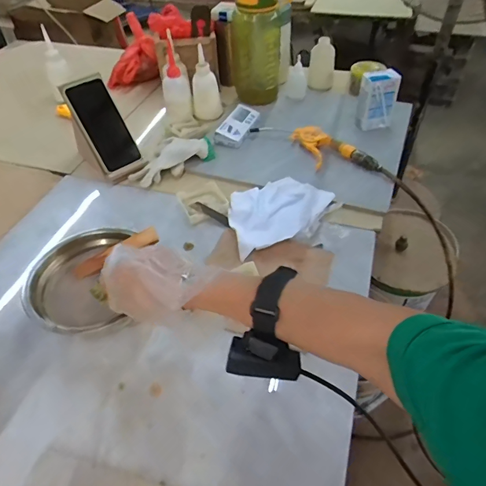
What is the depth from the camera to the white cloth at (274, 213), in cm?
66.6
